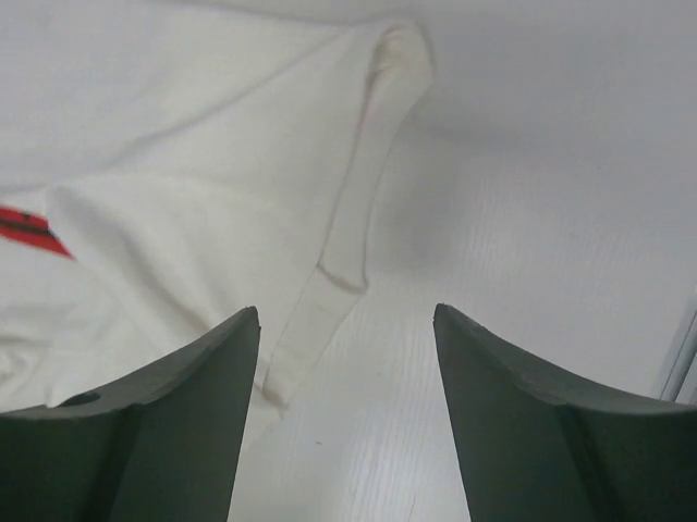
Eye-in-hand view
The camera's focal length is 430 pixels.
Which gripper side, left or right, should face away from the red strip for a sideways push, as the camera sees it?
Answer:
Right
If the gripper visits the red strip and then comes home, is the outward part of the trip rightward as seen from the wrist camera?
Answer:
No
